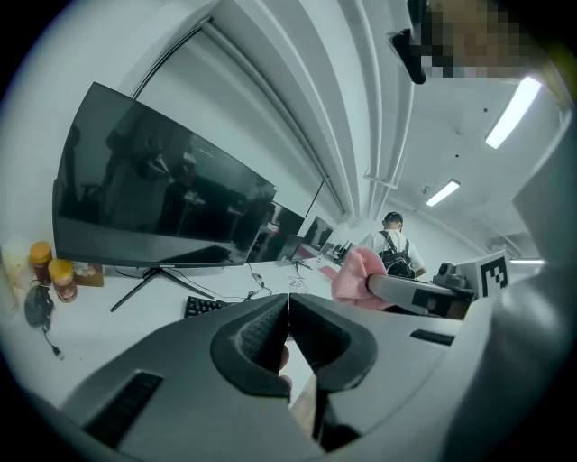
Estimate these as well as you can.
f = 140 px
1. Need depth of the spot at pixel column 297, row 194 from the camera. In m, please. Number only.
1.376
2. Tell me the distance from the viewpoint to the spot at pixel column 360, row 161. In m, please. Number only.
1.498
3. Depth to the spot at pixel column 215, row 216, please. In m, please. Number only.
0.383
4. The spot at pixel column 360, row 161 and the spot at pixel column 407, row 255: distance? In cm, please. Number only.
125.4
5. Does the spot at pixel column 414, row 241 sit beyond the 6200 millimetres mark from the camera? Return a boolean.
False
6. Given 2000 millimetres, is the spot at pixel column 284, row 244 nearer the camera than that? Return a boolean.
True
